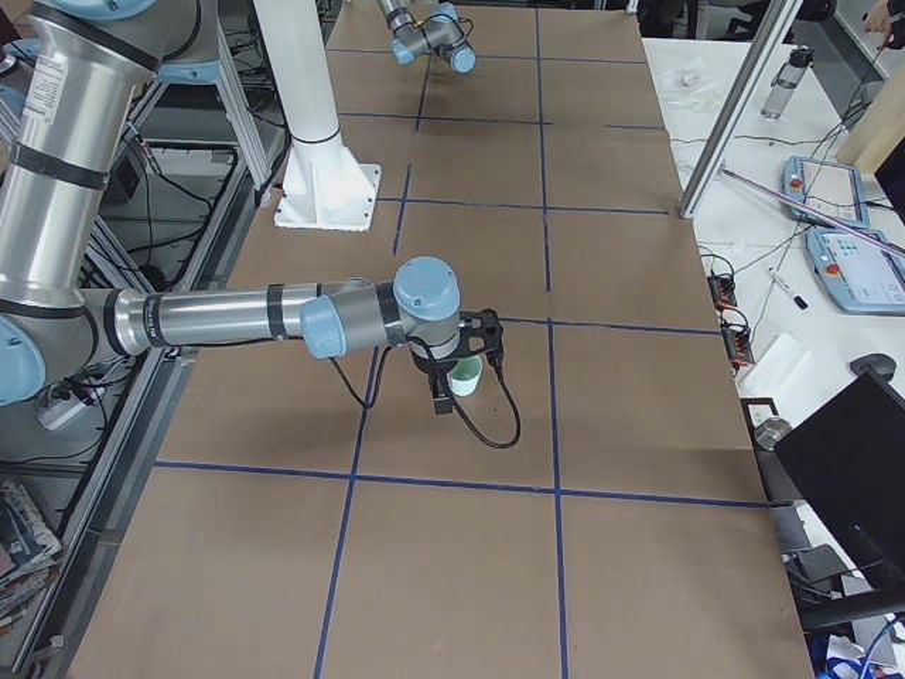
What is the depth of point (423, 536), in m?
0.959
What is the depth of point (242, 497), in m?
1.002
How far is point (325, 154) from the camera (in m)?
1.309
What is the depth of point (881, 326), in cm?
135.9
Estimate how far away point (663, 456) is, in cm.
105.0
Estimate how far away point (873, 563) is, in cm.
85.4
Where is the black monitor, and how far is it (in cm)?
(847, 457), 82.4 cm
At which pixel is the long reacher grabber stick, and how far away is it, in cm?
(854, 228), 152.1 cm
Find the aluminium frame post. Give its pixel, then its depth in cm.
(778, 24), 101.5 cm
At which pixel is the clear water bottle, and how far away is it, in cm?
(786, 79), 182.2 cm
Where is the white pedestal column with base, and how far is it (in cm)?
(327, 187), 138.3 cm
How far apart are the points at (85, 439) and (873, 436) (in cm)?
220.6
